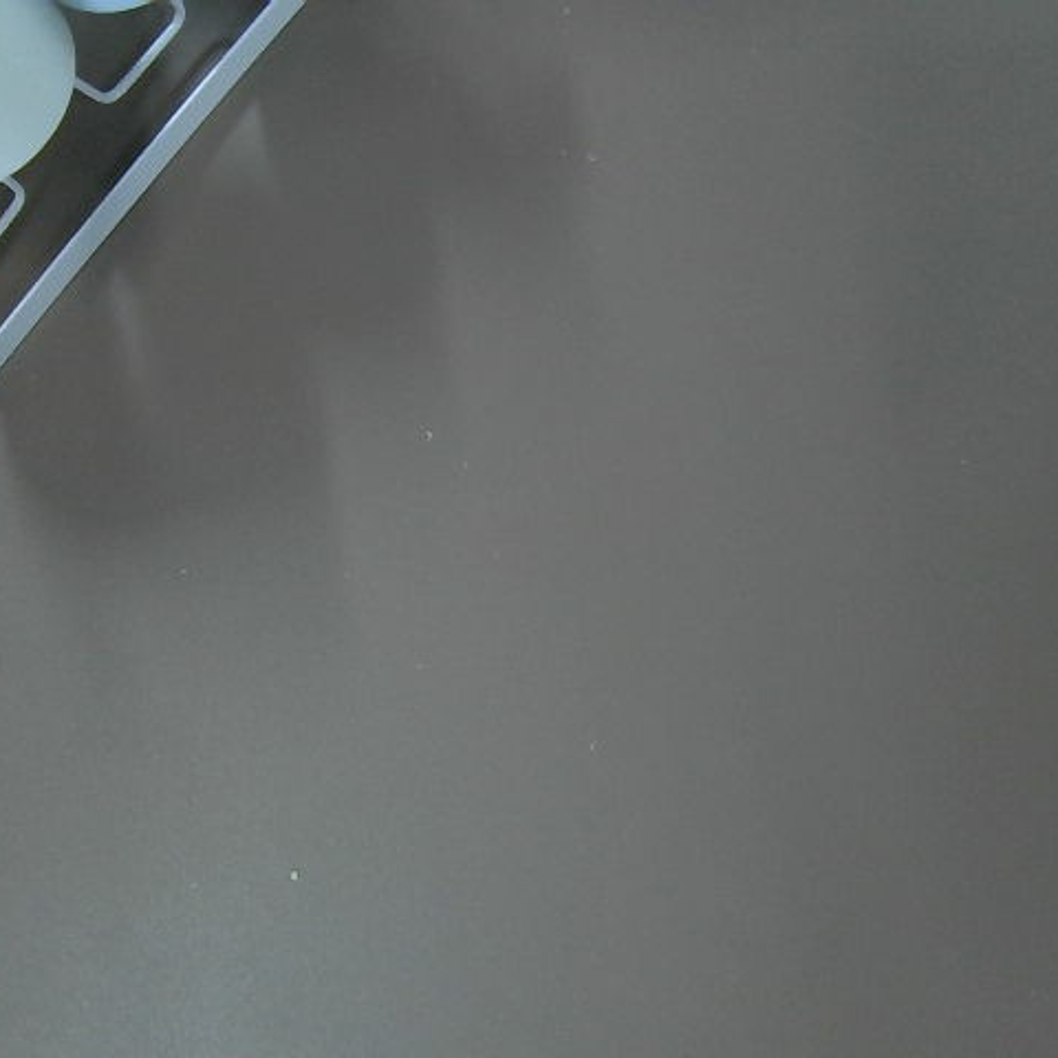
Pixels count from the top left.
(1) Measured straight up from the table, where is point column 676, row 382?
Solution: 0.000 metres
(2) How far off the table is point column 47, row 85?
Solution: 0.089 metres
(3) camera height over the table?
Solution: 0.356 metres
